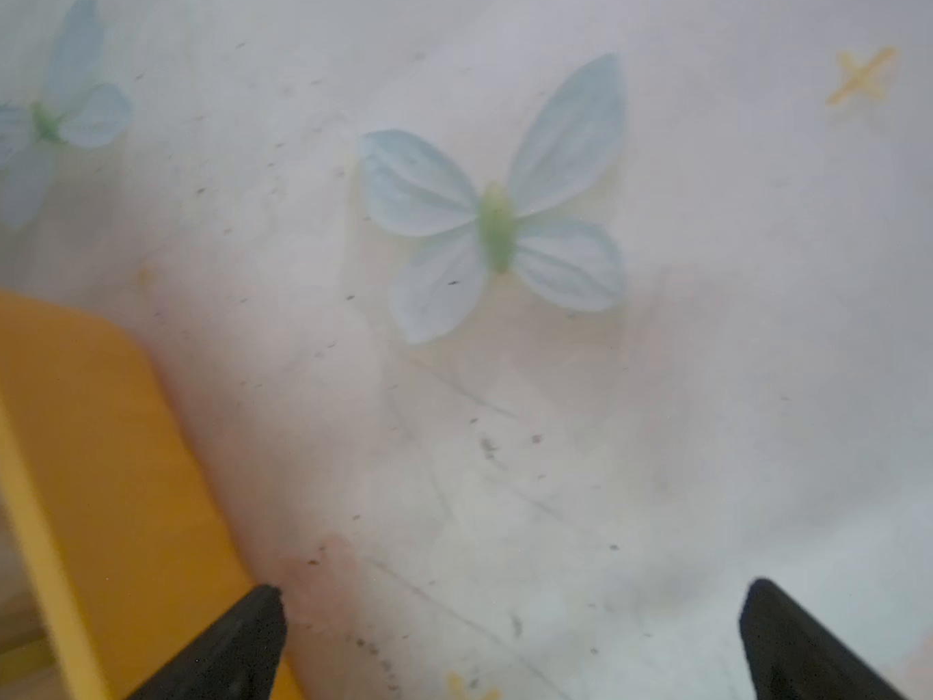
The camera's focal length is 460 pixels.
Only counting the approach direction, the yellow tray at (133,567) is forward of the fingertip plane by 2.6 centimetres.
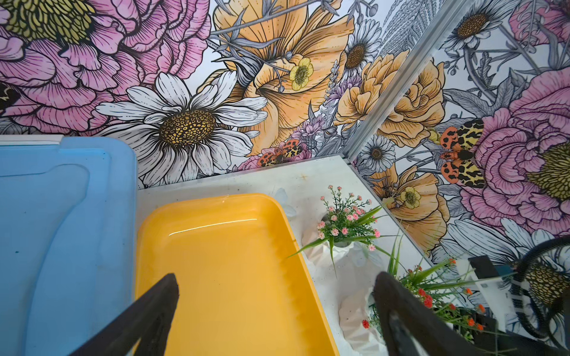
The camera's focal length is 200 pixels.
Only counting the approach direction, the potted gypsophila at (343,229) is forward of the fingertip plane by 21.1 centimetres.
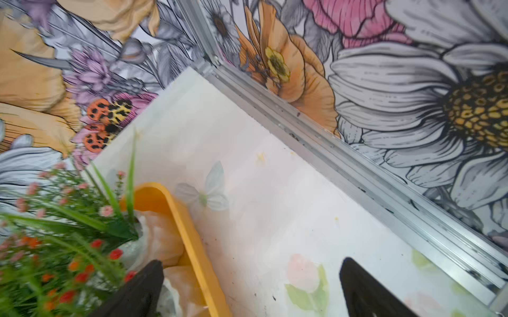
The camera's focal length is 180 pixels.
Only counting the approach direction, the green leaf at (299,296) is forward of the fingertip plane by 7.6 centimetres.
